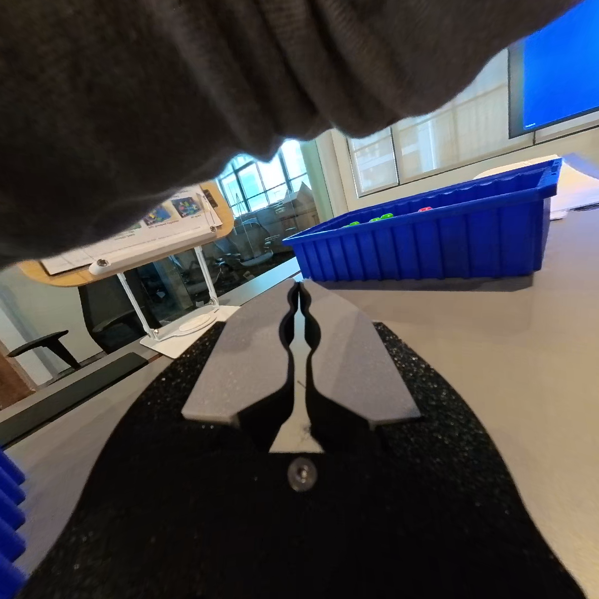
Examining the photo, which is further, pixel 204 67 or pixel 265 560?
pixel 204 67

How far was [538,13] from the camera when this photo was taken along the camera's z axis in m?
0.074

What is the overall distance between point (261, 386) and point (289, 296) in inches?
1.93

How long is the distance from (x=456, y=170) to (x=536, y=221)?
3.999 meters

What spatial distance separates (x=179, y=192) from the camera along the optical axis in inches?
18.96

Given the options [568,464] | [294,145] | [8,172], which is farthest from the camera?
[294,145]

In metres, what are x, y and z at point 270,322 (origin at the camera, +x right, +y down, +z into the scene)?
(-0.011, 0.009, 0.096)

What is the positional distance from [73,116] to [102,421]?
33.5 cm

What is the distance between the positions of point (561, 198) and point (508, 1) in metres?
0.704

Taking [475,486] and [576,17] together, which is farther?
[576,17]

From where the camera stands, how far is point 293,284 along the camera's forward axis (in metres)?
0.120

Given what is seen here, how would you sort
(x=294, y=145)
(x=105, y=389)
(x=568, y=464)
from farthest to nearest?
(x=294, y=145) > (x=105, y=389) > (x=568, y=464)

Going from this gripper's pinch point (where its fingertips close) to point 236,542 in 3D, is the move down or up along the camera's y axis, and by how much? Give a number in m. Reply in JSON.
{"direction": "down", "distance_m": 0.049}

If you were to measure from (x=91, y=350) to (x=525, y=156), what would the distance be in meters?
5.685

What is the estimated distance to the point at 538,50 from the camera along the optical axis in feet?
5.668

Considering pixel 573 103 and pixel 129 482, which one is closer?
pixel 129 482

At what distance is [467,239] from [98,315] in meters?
1.814

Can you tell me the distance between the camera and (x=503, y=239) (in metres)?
0.297

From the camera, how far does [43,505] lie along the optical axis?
202 millimetres

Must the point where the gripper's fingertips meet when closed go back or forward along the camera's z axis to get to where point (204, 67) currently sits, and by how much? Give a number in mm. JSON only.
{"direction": "back", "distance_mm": 71}

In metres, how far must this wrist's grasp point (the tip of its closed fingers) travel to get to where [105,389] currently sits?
0.395

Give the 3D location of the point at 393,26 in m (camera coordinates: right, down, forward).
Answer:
(0.028, -0.081, 0.075)

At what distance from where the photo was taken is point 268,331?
9.2 centimetres

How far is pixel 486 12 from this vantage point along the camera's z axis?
7.2cm

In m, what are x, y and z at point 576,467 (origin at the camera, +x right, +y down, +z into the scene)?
(0.136, 0.083, 0.124)

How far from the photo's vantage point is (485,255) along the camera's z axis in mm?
317

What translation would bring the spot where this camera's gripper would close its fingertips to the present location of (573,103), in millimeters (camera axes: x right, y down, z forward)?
(1890, -1344, 1587)
